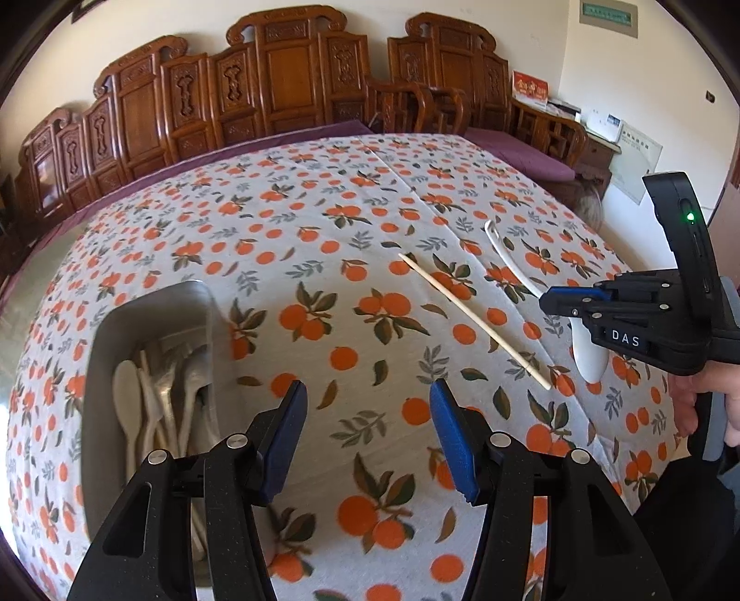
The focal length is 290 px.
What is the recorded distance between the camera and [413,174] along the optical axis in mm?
430

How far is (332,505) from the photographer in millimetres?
145

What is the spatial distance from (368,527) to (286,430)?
0.341 feet

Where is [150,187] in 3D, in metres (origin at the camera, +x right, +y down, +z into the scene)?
(-0.509, -0.294, 0.464)

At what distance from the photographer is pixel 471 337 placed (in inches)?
8.90

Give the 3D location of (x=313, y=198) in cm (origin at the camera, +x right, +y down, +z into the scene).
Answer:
(-7.8, -16.3, 36.9)

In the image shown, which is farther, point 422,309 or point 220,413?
point 422,309

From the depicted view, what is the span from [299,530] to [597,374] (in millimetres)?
245

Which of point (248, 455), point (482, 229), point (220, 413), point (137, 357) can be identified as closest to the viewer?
point (248, 455)

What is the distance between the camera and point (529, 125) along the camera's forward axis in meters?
1.05

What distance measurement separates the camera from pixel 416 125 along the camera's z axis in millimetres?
690

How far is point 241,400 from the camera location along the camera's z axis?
0.18 metres

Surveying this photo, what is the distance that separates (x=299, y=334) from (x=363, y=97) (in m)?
1.24

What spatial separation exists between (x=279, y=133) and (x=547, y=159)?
1153 millimetres

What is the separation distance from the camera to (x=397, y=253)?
0.29 meters

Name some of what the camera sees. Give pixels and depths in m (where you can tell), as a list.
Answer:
- ladle (507, 261): 0.288 m
- metal tray (100, 370)
- pale chopstick (477, 321): 0.235 m
- orange-print cloth (324, 222): 0.328 m

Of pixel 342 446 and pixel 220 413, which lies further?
pixel 342 446

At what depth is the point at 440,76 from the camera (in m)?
0.99
